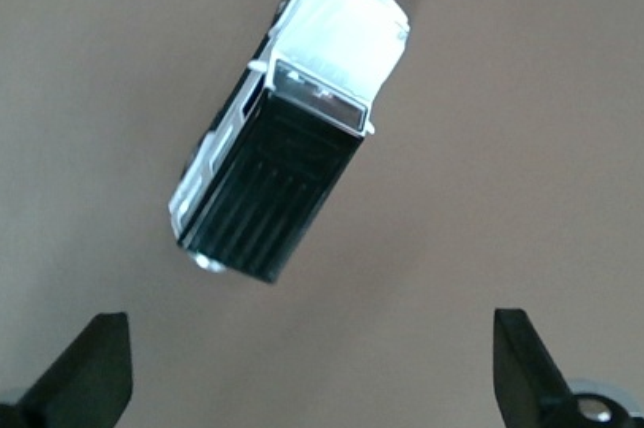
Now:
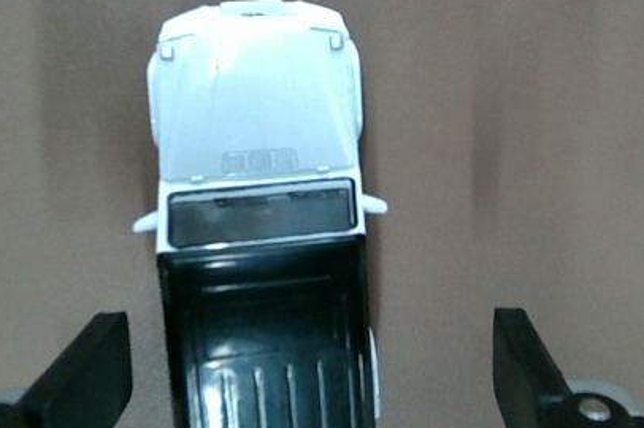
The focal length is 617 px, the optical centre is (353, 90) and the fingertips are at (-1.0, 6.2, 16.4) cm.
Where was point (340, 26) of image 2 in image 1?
[407, 26]
